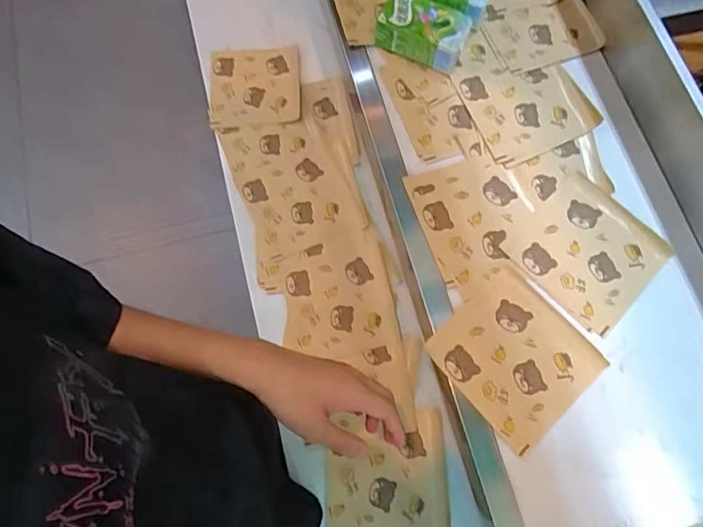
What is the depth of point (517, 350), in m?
0.538
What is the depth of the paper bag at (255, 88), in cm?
78.0
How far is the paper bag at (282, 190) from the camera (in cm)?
74.1
